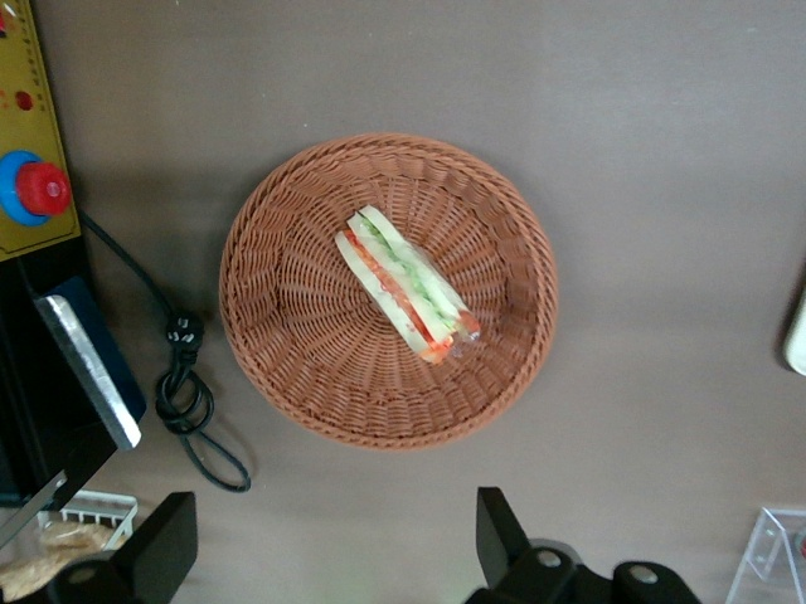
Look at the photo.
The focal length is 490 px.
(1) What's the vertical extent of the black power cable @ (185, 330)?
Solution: Roughly 1.3 in
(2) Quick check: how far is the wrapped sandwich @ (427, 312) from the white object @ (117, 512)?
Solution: Roughly 19.0 in
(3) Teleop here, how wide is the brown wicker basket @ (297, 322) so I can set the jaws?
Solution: Roughly 11.3 in
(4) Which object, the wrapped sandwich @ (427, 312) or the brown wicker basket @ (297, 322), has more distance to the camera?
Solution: The brown wicker basket
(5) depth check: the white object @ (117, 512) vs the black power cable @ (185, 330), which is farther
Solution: The white object
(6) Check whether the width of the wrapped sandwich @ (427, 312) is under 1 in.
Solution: No
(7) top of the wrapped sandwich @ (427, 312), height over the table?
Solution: Roughly 5.2 in
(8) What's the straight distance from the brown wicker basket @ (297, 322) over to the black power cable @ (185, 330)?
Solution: Roughly 4.1 in
